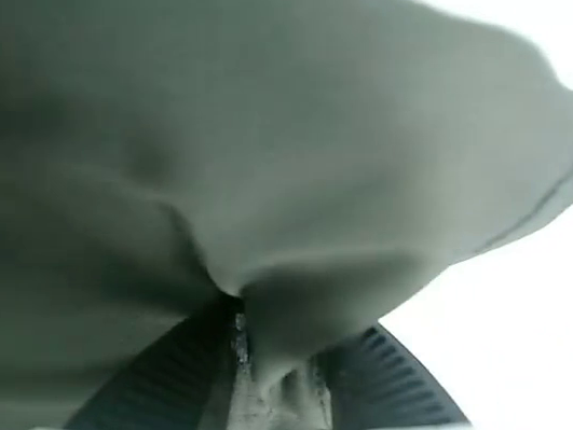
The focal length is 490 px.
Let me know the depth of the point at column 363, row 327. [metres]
0.114m
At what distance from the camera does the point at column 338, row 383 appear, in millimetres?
93mm
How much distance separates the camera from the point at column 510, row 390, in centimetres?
12.7cm
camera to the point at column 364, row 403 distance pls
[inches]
3.4in
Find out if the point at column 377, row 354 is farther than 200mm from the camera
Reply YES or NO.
NO
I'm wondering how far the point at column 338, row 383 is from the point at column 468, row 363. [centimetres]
4.5cm
